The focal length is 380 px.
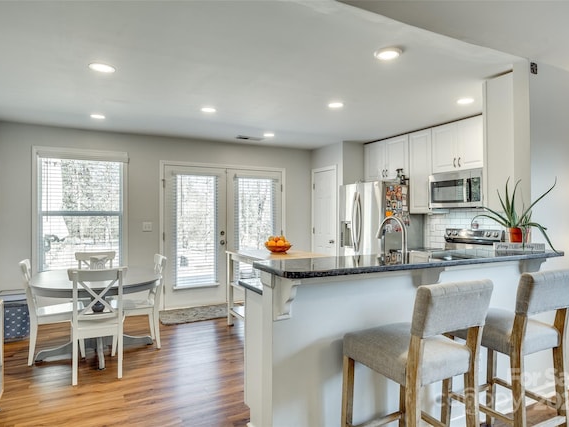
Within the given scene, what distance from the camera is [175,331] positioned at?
4116 millimetres

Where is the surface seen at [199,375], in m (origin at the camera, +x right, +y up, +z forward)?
(-0.67, -1.28, 2.98)

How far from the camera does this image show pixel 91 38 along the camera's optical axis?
7.14ft

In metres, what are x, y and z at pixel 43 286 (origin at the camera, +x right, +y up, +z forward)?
(-1.86, -0.57, 2.93)

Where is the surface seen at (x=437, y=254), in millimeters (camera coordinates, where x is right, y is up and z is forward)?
(924, -247, 2252)

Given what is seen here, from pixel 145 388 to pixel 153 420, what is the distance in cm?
48

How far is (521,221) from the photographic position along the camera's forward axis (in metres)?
2.40

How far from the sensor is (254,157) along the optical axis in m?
5.62

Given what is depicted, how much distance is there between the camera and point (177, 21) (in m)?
1.98

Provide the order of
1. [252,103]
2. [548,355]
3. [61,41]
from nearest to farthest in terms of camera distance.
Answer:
[61,41] < [548,355] < [252,103]

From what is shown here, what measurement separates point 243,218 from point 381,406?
3.88 metres

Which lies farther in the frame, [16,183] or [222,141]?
[222,141]

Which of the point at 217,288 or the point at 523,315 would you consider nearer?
the point at 523,315

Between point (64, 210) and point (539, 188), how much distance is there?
190 inches

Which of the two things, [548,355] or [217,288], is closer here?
[548,355]

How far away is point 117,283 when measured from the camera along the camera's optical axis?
3109 mm

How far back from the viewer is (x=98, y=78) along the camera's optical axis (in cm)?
284

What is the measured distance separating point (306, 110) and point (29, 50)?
88.6 inches

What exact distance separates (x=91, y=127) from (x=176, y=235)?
66.3 inches

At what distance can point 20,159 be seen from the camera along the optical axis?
432cm

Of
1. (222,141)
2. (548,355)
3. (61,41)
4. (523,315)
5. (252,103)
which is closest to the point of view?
(523,315)

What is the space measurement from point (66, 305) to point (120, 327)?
0.85 m

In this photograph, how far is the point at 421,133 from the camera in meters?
4.44
